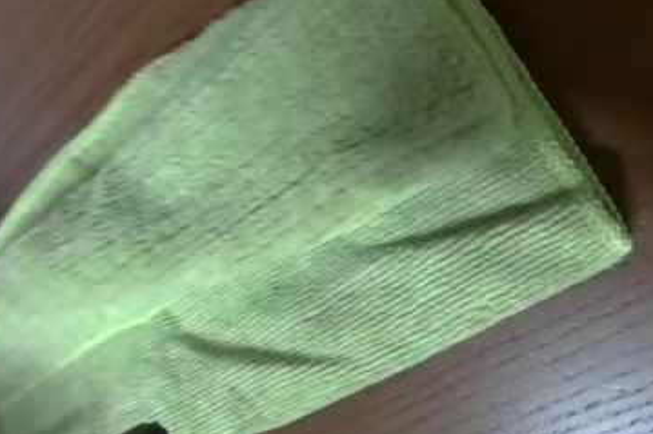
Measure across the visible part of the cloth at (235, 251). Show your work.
Actual size ≈ 12.1 cm
Edges: (144, 69), (315, 410)
Apparent size = √((315 - 144)² + (410 - 69)²) = 381 px
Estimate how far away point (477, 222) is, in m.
0.151
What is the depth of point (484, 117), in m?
0.141
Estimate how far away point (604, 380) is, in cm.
15.7
